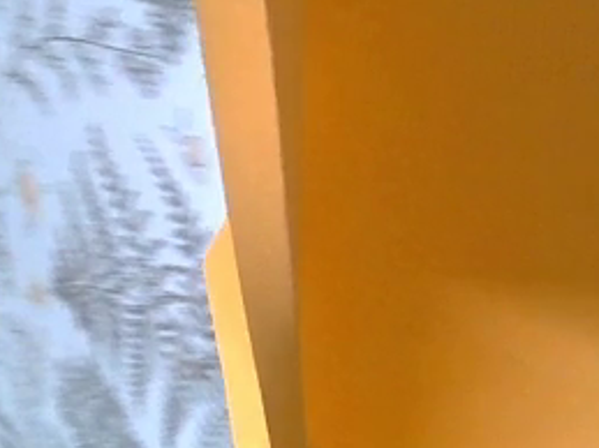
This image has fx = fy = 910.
From the surface at <146, 310> to the surface at <380, 269> it is 5 in.
The depth of the surface at <31, 245> is 13 in.
Of the surface at <200, 225> and the surface at <380, 269>, the one farther from the camera is the surface at <200, 225>.
Comparing the surface at <505, 275> with the surface at <91, 206>, the object at greater depth is the surface at <91, 206>.
Measured in 3D, the distance from the surface at <505, 275> to the surface at <153, 116> is 5 in.
The nearer to the camera, of the surface at <146, 310> and the surface at <153, 116>, is the surface at <153, 116>.
The vector from the surface at <91, 206> to the surface at <31, 245> has a length of 3 in.
